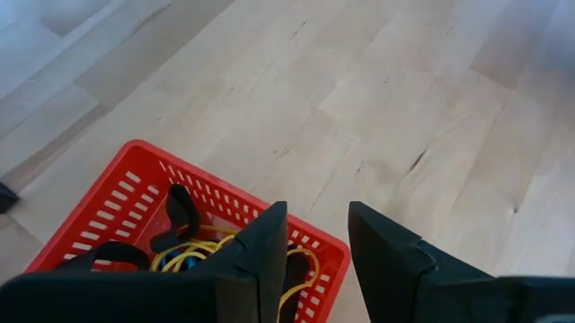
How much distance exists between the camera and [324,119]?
25.9 cm

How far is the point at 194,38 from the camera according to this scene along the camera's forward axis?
0.28 m

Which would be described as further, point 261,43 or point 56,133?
point 261,43

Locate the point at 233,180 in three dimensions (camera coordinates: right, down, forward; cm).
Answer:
(-4.6, 1.3, 23.5)

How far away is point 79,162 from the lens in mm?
231

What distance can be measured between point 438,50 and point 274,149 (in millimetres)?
202

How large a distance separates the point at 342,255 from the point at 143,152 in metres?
0.14

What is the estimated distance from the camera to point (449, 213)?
9.31 inches

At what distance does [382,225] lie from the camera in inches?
3.31

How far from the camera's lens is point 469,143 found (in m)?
0.26

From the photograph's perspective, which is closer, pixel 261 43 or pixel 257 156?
pixel 257 156

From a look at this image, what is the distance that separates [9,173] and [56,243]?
119 mm

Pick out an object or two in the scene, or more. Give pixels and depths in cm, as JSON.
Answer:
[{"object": "red basket", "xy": [135, 194], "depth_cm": 19.7}]

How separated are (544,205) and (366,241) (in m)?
0.25

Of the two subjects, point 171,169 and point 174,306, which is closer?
point 174,306

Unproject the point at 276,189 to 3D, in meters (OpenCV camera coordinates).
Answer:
(-0.011, 0.020, 0.234)

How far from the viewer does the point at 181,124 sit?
0.25 meters

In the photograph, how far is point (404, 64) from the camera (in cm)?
28.7
